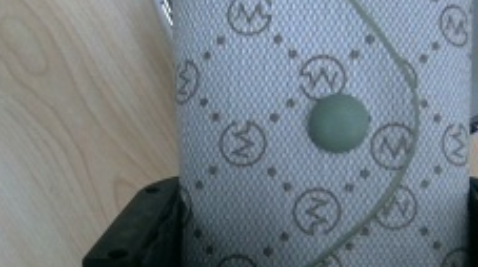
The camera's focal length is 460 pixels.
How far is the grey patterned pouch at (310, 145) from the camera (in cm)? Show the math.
Physical span ≈ 4.8 cm
Edge pixels: (182, 145), (466, 145)
Span in the image = 466 - 182 = 284 px
Distance = focal length · physical span / span in the image = 460 · 4.8 / 284 = 7.8 cm
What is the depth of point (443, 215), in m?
0.077
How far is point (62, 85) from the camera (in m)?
0.189
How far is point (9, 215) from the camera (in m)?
0.194
